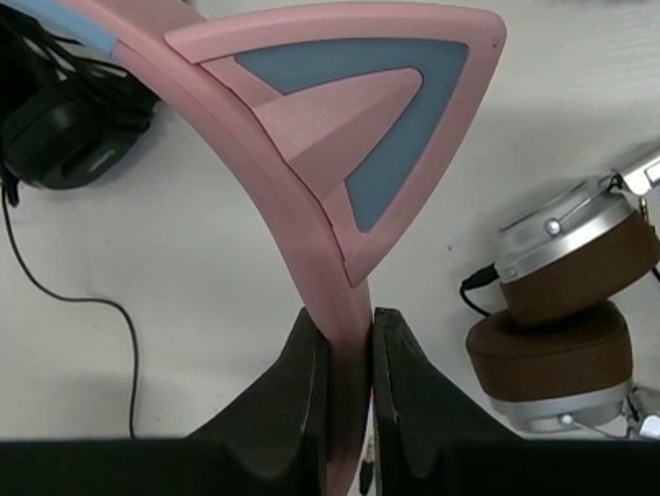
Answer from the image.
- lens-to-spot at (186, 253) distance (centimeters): 44.1
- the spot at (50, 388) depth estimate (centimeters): 50.9
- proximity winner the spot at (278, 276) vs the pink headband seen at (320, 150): pink headband seen at (320, 150)
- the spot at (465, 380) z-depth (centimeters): 36.8
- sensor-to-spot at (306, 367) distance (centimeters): 10.5
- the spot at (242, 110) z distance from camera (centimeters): 10.5
